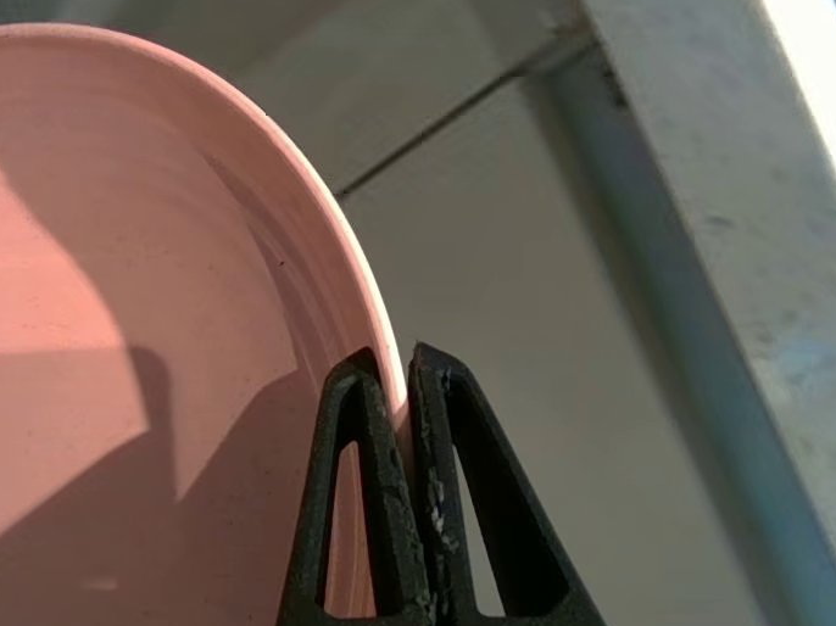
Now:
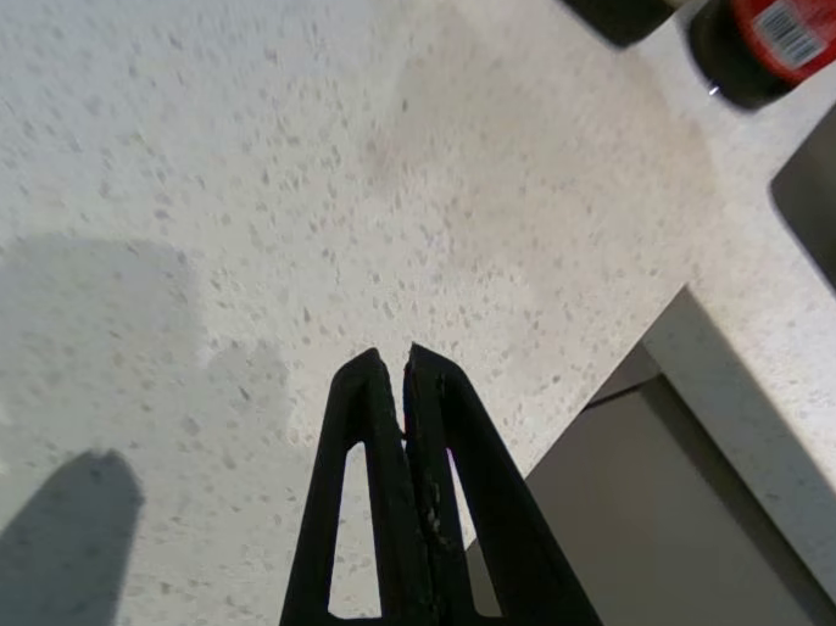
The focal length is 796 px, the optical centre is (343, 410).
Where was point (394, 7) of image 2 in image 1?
out of view
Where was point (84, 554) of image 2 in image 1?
out of view
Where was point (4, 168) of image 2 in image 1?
out of view
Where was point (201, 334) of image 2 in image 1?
out of view
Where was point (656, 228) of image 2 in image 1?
out of view
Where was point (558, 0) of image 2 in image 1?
out of view
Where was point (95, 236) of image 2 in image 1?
out of view
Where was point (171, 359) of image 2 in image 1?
out of view
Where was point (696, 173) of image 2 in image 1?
out of view
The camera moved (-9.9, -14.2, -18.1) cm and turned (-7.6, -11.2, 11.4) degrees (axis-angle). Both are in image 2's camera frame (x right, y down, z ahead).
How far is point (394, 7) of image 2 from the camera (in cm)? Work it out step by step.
Same point in image 1: out of view, so can't triangulate
Depth ≈ 29.3 cm
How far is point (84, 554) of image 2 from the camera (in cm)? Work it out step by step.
Same point in image 1: out of view, so can't triangulate
Depth ≈ 19.9 cm
